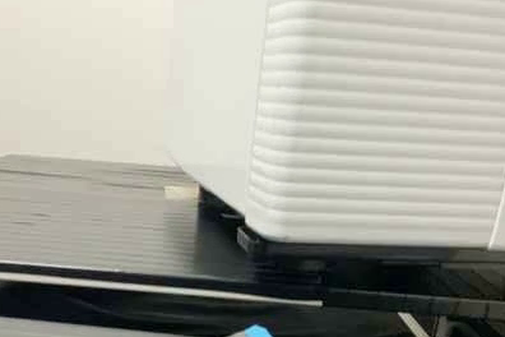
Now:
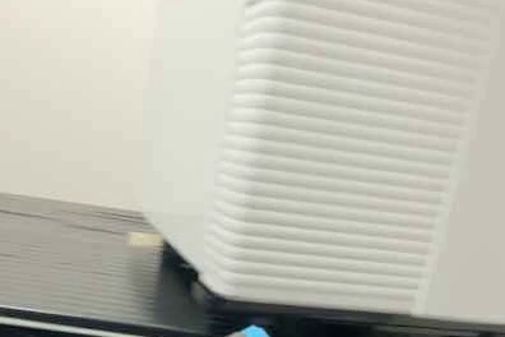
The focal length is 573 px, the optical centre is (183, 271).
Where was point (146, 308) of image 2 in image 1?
[185, 258]
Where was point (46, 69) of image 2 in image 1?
[68, 22]
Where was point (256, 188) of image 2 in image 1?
[302, 112]
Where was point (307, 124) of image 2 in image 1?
[358, 32]
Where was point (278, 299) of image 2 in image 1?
[331, 237]
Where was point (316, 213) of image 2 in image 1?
[372, 137]
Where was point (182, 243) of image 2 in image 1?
[222, 192]
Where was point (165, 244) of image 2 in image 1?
[203, 195]
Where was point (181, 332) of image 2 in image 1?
[223, 282]
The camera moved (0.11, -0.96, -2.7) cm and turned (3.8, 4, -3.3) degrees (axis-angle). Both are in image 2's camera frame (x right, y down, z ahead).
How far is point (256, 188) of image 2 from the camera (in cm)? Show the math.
Same point in image 1: (302, 112)
Lens distortion: small
Corrected for the turn = (302, 112) rotated by (-3.8, -4, 3.3) degrees = (267, 160)
Disparity in y = 160 − 188 = -28 px
Pixels from centre = 160 − 271 = -111 px
Depth = (focal length × move down − pixels from centre × move ahead) / disparity = (573 × (-0.96) − (-111) × (-2.7)) / (-28) = (-550.08 − 299.7) / (-28) = -849.78 / (-28) = 30.3 cm
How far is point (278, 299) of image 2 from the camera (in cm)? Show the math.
Same point in image 1: (331, 237)
Lens distortion: small
Corrected for the turn = (331, 237) rotated by (-3.8, -4, 3.3) degrees = (289, 283)
Disparity in y = 283 − 299 = -16 px
Pixels from centre = 283 − 271 = 12 px
Depth = (focal length × move down − pixels from centre × move ahead) / disparity = (573 × (-0.96) − 12 × (-2.7)) / (-16) = (-550.08 − (-32.4)) / (-16) = -517.68 / (-16) = 32.4 cm
